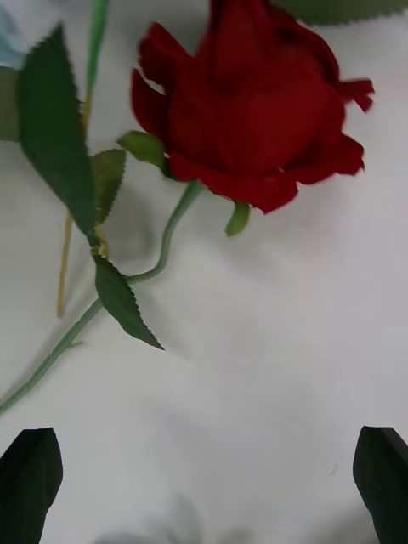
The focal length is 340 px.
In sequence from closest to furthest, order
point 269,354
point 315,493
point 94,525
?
point 269,354, point 315,493, point 94,525

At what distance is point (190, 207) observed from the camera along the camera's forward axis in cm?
18.1

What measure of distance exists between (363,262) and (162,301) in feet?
0.379

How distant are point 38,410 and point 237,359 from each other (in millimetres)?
151

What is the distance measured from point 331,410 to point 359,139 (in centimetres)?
16.5

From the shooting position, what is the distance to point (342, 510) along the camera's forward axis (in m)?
0.247

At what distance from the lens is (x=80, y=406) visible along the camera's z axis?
0.773 ft

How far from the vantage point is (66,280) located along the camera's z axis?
7.96 inches

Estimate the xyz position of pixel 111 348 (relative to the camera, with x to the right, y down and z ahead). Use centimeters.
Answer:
(-5.7, 4.9, 21.6)

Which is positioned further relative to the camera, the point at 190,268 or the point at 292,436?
the point at 292,436

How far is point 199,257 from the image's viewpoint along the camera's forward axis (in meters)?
0.190

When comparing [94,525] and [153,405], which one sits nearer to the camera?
[153,405]

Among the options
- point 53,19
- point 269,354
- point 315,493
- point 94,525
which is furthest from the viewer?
point 94,525

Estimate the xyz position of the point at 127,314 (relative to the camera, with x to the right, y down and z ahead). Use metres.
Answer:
(-0.035, 0.020, 0.162)

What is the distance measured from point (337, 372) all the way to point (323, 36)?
0.594ft

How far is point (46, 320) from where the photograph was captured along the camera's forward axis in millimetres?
213

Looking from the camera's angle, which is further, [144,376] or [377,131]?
[144,376]

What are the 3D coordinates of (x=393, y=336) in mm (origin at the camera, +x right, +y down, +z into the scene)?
(114, 37, 195)

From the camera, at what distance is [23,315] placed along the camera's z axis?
214 mm

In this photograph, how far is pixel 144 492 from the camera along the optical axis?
260 mm

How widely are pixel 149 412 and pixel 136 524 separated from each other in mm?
121

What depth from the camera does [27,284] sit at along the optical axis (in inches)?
8.10

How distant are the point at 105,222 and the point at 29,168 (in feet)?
0.164
